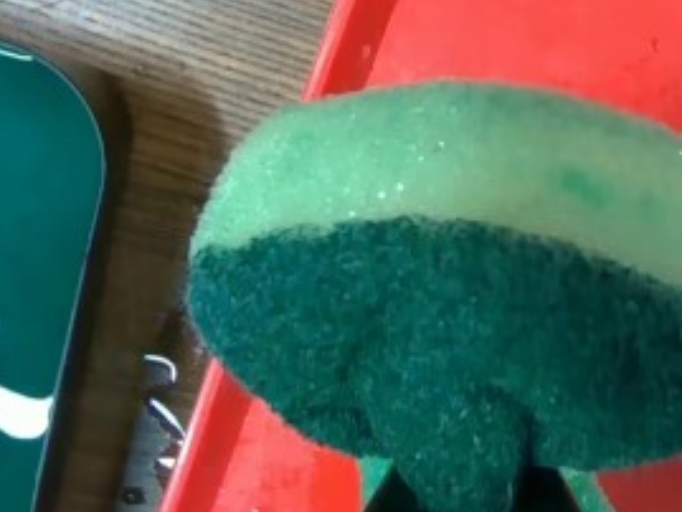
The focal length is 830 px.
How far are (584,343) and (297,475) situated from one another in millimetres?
196

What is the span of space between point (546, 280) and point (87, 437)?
216 mm

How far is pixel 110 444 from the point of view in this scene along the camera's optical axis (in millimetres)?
259

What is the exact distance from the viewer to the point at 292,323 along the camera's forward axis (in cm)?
8.1

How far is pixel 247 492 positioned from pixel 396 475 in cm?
18.3

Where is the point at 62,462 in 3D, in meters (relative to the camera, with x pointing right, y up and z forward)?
(-0.080, -0.060, 0.262)

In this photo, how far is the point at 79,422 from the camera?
0.845 feet

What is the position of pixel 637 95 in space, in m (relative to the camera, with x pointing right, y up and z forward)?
(0.081, 0.044, 0.213)

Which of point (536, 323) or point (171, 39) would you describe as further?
point (171, 39)

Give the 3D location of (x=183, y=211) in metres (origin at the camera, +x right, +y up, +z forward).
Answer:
(-0.042, 0.013, 0.237)

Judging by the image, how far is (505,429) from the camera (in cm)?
7.7

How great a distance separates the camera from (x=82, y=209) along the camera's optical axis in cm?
23.6

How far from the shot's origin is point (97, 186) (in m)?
0.233

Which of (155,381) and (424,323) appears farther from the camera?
(155,381)

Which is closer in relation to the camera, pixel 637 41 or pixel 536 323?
pixel 536 323

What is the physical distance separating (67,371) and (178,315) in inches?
1.41

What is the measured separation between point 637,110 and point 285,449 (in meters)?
0.142

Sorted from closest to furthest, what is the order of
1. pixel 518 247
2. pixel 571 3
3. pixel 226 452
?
pixel 518 247
pixel 571 3
pixel 226 452

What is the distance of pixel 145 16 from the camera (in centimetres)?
22.3

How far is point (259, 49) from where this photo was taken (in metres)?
0.223

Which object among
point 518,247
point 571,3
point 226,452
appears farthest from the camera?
point 226,452

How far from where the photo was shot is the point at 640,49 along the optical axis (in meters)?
0.209

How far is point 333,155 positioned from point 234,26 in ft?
0.510
